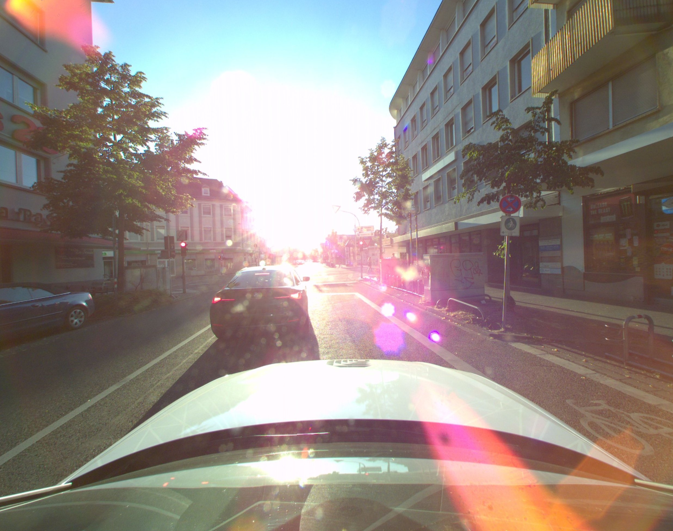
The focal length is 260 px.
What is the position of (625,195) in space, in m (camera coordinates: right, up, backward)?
(8.21, 1.97, -7.19)

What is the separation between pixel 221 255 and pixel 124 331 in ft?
111

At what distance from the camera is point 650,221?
21.9 ft

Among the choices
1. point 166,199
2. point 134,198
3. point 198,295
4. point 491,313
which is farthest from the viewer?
point 198,295

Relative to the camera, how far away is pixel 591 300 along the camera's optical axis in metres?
7.64

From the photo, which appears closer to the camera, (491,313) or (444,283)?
(491,313)

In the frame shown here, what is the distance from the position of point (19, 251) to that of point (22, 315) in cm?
694

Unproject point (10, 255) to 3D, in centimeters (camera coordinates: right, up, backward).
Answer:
(-1193, 37, -1004)

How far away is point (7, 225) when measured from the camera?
9.95 metres

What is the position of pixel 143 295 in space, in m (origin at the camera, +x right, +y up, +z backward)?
(-7.34, -1.12, -10.34)

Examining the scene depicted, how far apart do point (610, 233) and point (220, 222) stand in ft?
138

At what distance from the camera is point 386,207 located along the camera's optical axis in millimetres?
16055

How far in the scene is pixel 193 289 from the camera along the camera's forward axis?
19.1 metres

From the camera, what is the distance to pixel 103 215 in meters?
10.5

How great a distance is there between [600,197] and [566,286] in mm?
3044

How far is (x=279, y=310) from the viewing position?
4718mm

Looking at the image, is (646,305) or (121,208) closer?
(646,305)

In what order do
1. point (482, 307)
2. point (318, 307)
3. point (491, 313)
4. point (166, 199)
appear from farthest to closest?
1. point (166, 199)
2. point (318, 307)
3. point (482, 307)
4. point (491, 313)

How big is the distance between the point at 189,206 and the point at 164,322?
5.01 m

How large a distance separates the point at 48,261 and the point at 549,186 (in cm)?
1754

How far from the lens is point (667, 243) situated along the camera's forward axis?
253 inches

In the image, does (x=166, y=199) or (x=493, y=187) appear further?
(x=166, y=199)

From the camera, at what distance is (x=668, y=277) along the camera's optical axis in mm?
6424
